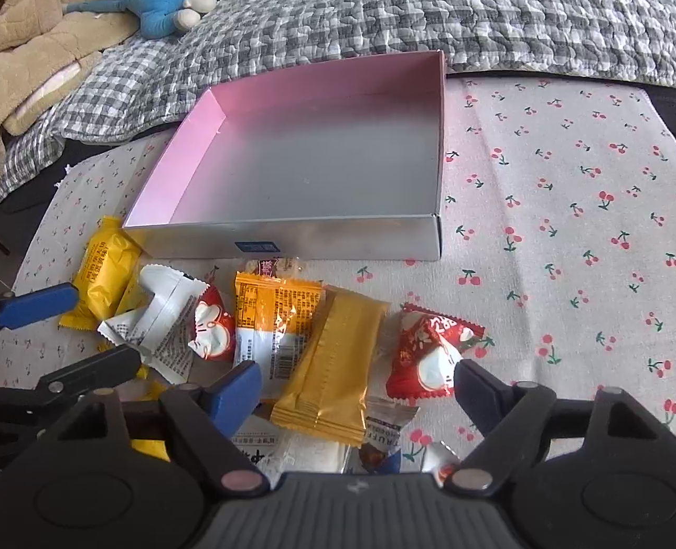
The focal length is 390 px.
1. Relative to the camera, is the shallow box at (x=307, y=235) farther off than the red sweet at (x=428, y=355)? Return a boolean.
True
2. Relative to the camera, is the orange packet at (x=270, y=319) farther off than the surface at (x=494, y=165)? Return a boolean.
False
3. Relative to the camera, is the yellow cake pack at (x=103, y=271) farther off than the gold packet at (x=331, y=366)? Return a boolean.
True
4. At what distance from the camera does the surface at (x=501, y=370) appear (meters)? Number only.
0.20
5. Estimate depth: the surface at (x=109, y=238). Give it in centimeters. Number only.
31
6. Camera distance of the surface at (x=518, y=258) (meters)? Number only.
0.23
